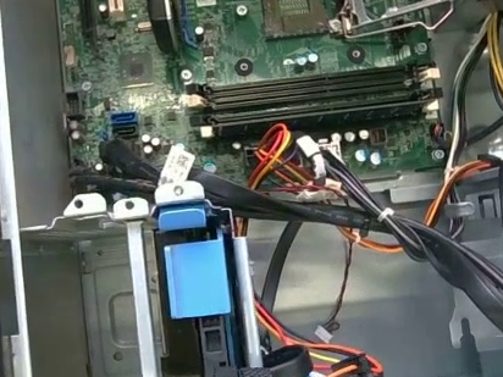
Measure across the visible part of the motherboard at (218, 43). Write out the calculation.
True span ≈ 24.6 cm
Endpoints: (61, 43), (430, 43)
Span in pixels = 430 − 61 = 369 px
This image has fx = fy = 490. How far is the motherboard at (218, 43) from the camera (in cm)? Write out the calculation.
Distance from the camera = focal length × true span / span in pixels = 490 × 24.6 / 369 = 32.7 cm
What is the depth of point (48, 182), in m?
0.24
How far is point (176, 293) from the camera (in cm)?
17.1
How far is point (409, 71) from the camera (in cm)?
30.9
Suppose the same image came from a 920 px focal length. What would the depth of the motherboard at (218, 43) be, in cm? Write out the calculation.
Distance from the camera = focal length × true span / span in pixels = 920 × 24.6 / 369 = 61.3 cm
